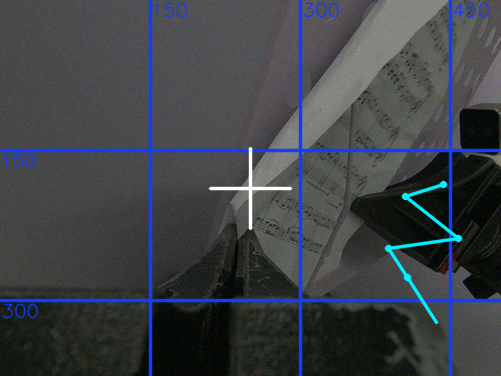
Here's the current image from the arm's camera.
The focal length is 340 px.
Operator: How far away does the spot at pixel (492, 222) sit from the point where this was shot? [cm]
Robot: 26.6 cm
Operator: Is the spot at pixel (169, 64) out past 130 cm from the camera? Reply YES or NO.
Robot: NO
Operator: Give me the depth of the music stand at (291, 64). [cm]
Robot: 16.1 cm
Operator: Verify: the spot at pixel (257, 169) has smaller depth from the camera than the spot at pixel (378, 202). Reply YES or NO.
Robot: YES
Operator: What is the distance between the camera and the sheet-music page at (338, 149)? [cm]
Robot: 23.4 cm
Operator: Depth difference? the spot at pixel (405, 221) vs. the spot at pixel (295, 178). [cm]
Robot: 6.1 cm
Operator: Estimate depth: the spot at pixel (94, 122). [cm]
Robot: 49.5 cm
